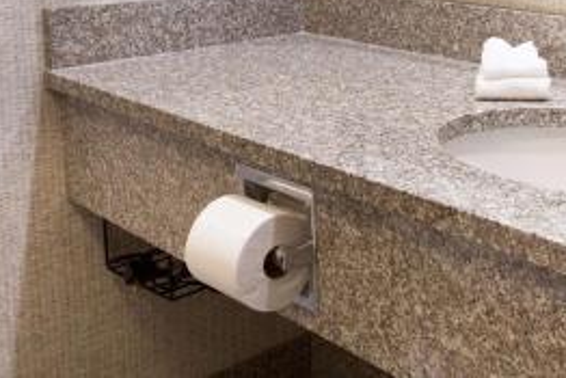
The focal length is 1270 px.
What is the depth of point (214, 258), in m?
1.473
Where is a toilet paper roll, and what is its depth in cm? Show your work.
Location: (247, 251)
Edges: (195, 221), (305, 284)
Apparent size = √((305 − 195)² + (284 − 221)²) = 127 px
True size ≈ 14.7 cm
Depth = focal length × true size ÷ apparent size = 1270 × 14.7 ÷ 127 = 147.0 cm
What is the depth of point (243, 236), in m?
1.454
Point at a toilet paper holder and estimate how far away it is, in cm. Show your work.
Location: (286, 253)
Edges: (264, 171), (316, 309)
Apparent size = √((316 − 264)² + (309 − 171)²) = 147 px
True size ≈ 17.6 cm
Depth = focal length × true size ÷ apparent size = 1270 × 17.6 ÷ 147 = 152.1 cm
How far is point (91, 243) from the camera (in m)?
1.946
